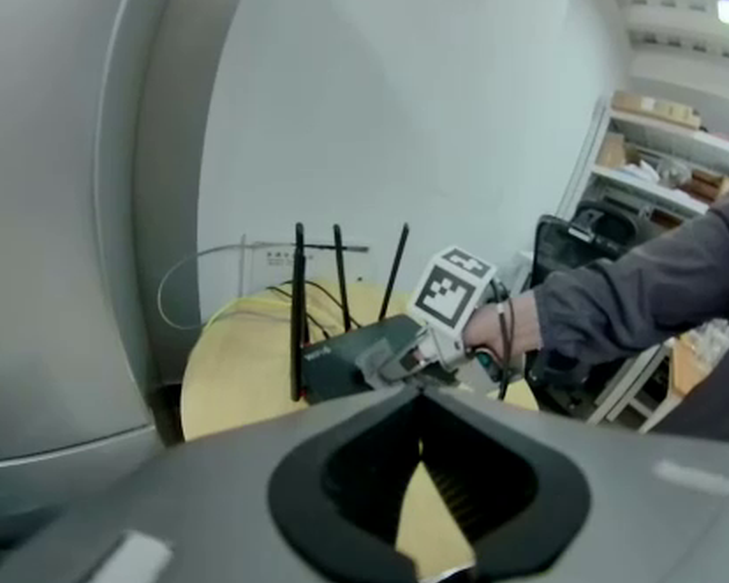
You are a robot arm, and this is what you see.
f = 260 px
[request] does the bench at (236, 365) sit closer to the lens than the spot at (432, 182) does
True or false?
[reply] True
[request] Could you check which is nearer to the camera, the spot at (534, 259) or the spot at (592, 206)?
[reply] The spot at (592, 206)
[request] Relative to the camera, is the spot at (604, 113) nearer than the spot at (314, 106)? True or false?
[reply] False
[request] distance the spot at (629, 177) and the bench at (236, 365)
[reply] Approx. 192.1 centimetres
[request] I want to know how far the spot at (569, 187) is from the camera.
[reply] Approx. 124.2 centimetres
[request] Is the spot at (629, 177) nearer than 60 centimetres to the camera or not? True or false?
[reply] False
